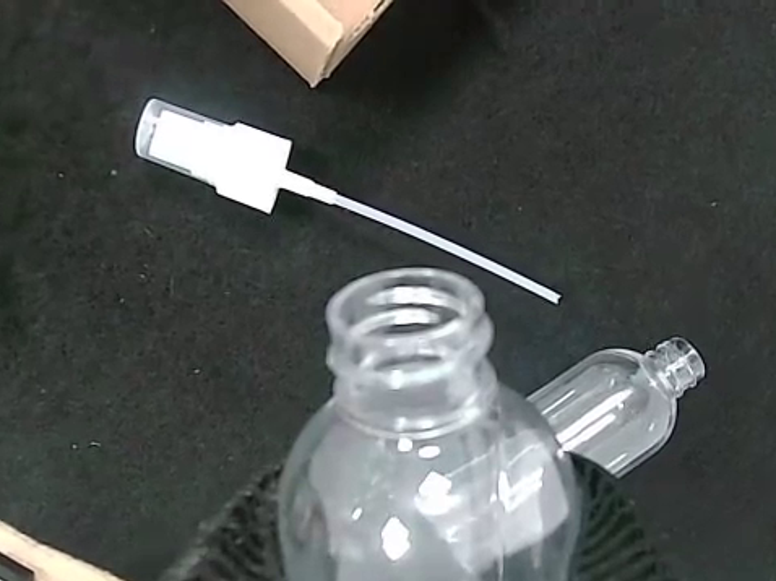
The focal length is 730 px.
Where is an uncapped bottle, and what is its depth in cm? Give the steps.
Location: (614, 406)
Edge pixels: (597, 352), (661, 446)
Size in the image = √((661 − 597)² + (446 − 352)²) = 114 px
Physical size ≈ 4.2 cm
Depth = focal length × physical size / size in the image = 730 × 4.2 / 114 = 26.9 cm
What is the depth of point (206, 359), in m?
0.241
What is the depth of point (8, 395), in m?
0.227
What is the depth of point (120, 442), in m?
0.239
